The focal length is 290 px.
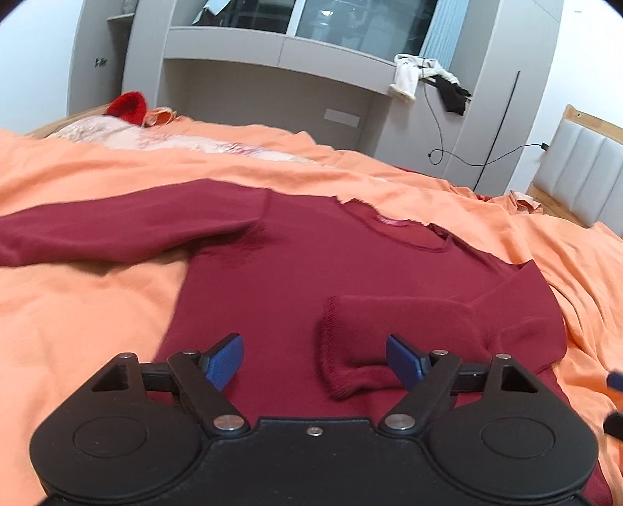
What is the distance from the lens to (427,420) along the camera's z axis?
0.208 ft

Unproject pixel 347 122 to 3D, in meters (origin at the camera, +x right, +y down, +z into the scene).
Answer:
(0.222, -1.025, 1.868)

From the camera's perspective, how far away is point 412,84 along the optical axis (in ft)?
4.07

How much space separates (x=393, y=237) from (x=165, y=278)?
0.26 meters

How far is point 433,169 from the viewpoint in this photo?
1.56 metres

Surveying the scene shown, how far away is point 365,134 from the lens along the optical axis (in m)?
1.77

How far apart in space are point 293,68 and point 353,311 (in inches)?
59.13

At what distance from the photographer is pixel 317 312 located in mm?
221

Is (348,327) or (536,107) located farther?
(536,107)

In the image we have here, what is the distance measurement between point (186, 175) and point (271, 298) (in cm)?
23.9

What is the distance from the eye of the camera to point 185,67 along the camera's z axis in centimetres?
140.8

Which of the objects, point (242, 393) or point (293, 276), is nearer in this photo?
point (242, 393)

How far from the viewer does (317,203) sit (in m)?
0.37

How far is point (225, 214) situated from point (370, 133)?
1.66 meters

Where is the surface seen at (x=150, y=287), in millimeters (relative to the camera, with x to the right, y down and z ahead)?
(-131, 15, 205)

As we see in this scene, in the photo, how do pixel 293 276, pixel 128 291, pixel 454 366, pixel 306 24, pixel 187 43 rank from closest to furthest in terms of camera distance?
1. pixel 454 366
2. pixel 128 291
3. pixel 293 276
4. pixel 187 43
5. pixel 306 24

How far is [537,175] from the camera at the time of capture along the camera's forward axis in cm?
109.2

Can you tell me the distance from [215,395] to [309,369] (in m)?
0.11

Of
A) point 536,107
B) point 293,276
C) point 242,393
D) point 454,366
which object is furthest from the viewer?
point 536,107

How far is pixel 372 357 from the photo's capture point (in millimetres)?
191

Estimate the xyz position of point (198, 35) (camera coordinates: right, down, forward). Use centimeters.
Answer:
(-62.6, -124.1, 109.2)

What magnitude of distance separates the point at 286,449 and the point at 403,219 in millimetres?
397
